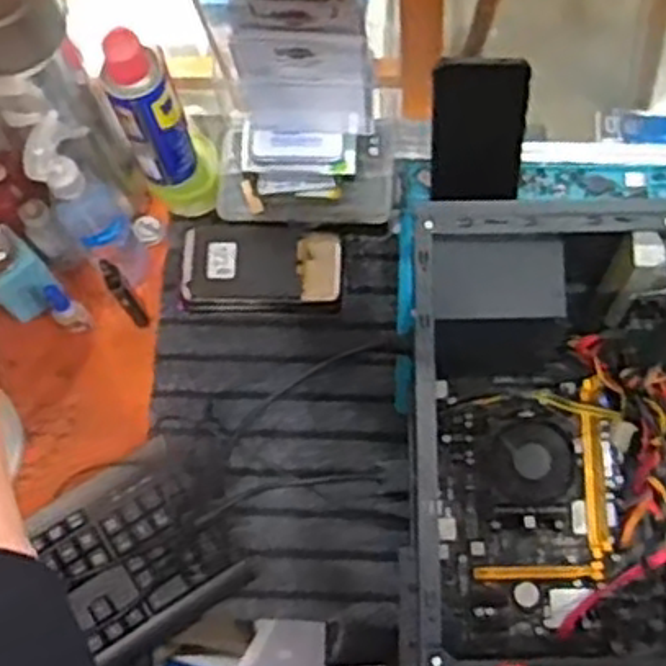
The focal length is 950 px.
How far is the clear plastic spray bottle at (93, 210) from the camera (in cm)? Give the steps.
Opposite edges: (38, 122), (142, 280)
True span ≈ 15.3 cm
Apparent span = √((142 − 38)² + (280 − 122)²) = 189 px
Distance from the camera = focal length × true span ÷ apparent span = 950 × 15.3 ÷ 189 = 76.9 cm
